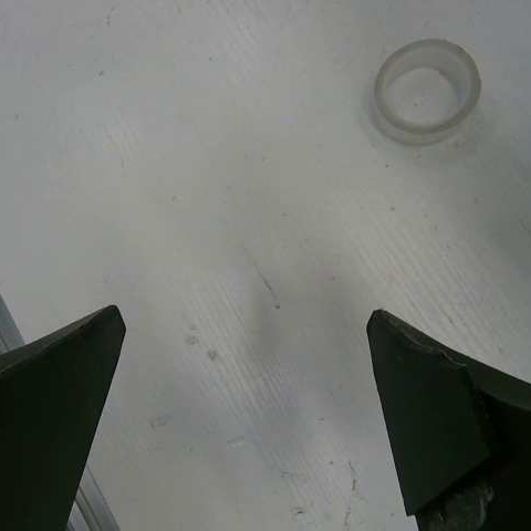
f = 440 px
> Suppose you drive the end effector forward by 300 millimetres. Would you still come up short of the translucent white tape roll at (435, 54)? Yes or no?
no
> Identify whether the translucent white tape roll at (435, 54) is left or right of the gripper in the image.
right
